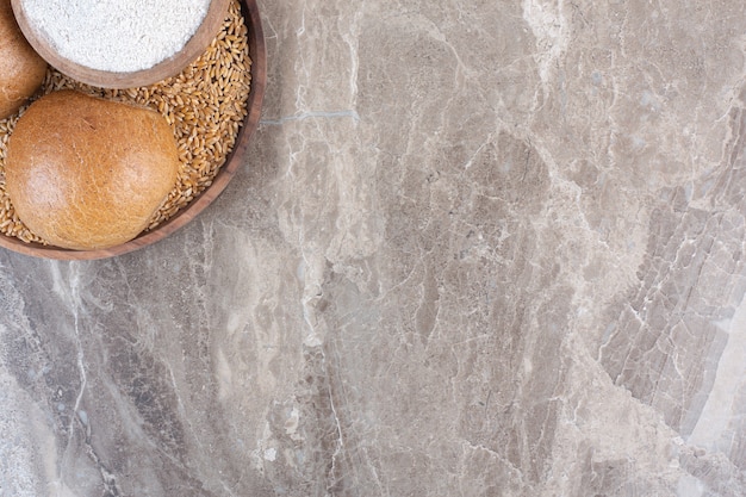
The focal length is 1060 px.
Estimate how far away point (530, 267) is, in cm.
56.6
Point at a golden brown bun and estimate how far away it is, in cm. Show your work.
Location: (88, 169)
Edges: (5, 174), (179, 163)
Apparent span = √((179 - 5)² + (174 - 163)²) = 174 px
True span ≈ 7.9 cm
Depth = focal length · true span / apparent span = 1060 · 7.9 / 174 = 48.1 cm
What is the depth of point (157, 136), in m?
0.496
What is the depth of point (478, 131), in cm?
55.9
